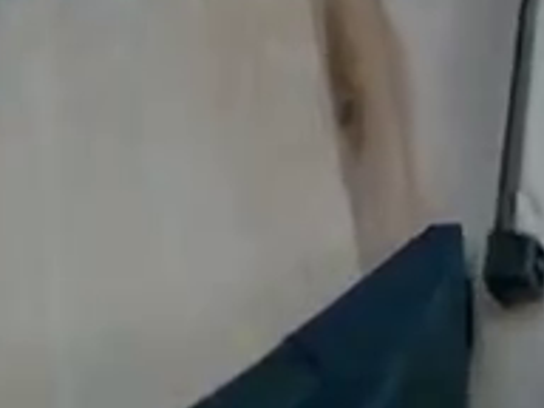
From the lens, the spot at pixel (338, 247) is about 0.11 m away.
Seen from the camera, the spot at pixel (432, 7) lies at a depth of 0.12 m.
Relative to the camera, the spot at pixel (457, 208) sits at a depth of 0.11 m.
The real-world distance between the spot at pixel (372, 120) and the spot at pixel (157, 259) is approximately 0.03 m.
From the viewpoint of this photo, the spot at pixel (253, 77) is 0.13 m away.
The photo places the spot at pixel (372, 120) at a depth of 0.12 m.
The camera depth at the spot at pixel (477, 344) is 0.10 m.
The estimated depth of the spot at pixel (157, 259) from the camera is 0.12 m.
